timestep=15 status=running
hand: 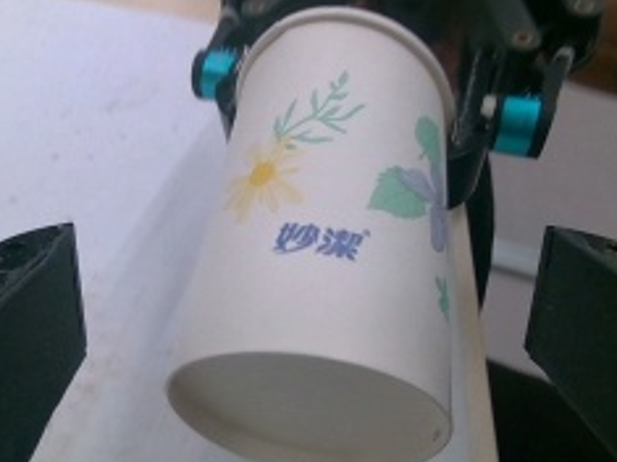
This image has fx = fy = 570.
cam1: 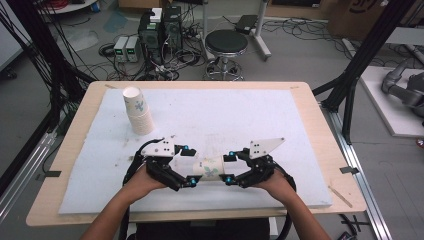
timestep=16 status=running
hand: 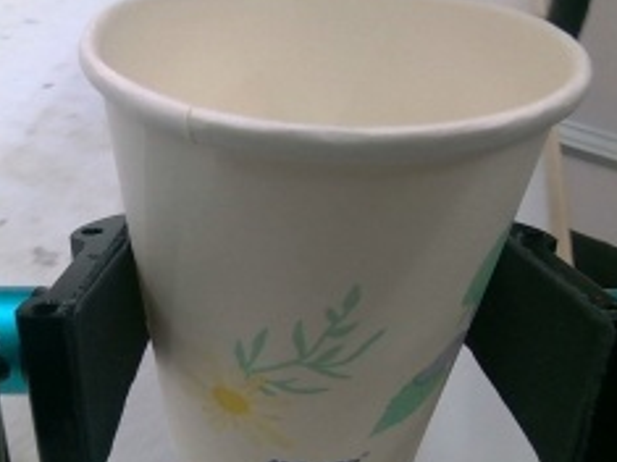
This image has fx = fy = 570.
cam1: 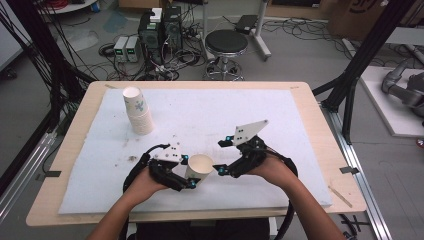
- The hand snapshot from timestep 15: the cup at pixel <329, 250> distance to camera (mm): 85
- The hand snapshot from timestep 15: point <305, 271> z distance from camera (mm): 83
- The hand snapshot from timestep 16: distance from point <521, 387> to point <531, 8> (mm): 271
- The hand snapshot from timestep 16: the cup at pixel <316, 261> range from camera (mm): 64
